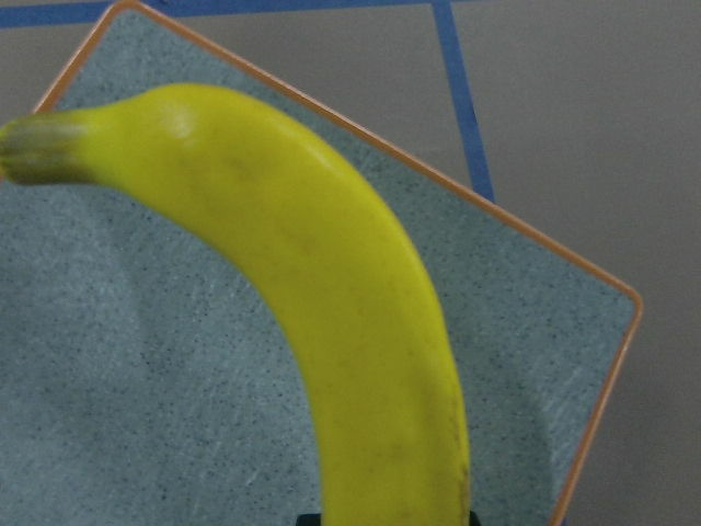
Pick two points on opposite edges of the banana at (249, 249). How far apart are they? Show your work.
True size ≈ 12.8 cm
Endpoints: (115, 103), (468, 487)
Size in the image = √((468 - 115)² + (487 - 103)²) = 522 px
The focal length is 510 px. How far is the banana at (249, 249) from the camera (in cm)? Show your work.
Depth = focal length · true size / size in the image = 510 · 12.8 / 522 = 12.5 cm
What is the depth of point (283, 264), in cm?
11.9
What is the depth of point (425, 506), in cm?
11.6
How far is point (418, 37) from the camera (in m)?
0.25
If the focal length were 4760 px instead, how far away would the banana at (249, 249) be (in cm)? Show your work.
Depth = focal length · true size / size in the image = 4760 · 12.8 / 522 = 116.7 cm
